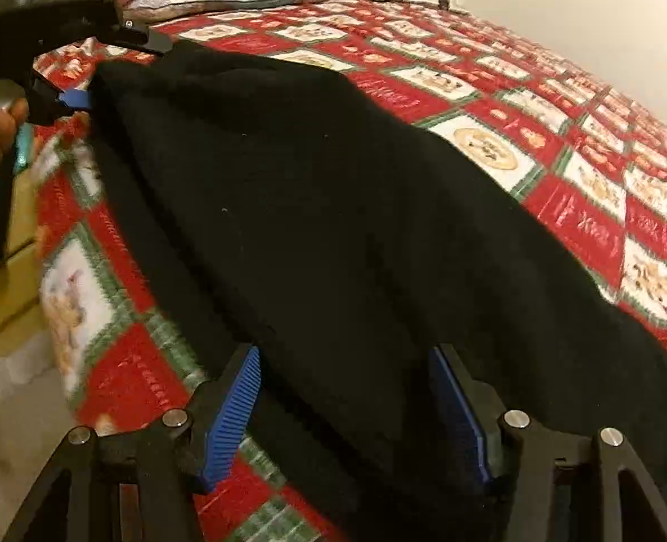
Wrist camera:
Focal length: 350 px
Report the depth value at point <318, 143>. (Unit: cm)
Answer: 16.9 centimetres
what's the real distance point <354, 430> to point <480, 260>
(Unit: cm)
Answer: 8.2 centimetres
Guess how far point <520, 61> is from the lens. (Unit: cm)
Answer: 53.6 centimetres
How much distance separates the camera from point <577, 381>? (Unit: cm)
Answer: 10.8 centimetres
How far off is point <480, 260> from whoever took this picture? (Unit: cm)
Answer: 13.2 centimetres
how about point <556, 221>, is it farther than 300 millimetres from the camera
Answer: no
